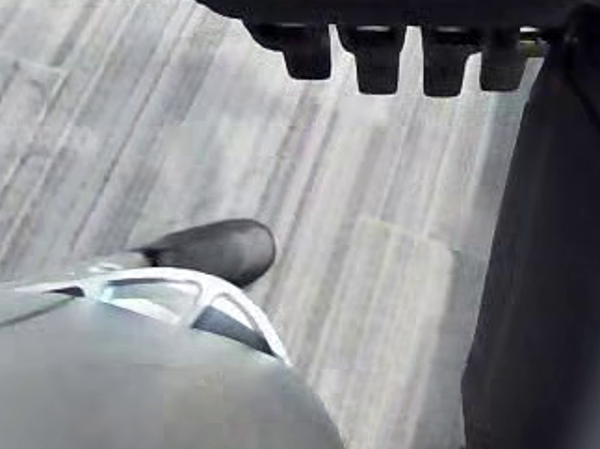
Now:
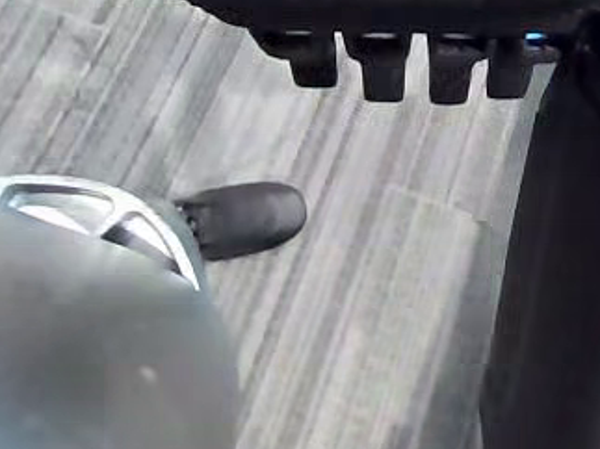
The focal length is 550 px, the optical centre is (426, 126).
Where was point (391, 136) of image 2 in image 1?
[361, 165]
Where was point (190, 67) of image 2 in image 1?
[150, 108]
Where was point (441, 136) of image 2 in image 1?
[413, 164]
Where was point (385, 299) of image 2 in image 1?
[360, 336]
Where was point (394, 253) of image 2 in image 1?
[368, 287]
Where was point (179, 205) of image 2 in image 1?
[142, 251]
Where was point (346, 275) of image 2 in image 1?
[319, 313]
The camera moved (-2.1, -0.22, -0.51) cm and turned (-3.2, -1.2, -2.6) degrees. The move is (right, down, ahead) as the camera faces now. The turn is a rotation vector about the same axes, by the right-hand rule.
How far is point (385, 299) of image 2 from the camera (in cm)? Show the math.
Match in image 1: (360, 336)
Lens distortion: small
Without the rotation = (360, 336) rotated by (3.2, 1.2, 2.6) degrees = (364, 298)
Disparity in x = 364 - 385 = -21 px
Pixels from centre = 364 - 426 = -62 px
Depth = (focal length * move right - pixels from centre * move ahead) / disparity = (550 * (-2.1) - (-62) * (-0.51)) / (-21) = (-1155 - 31.62) / (-21) = -1186.62 / (-21) = 56.5 cm
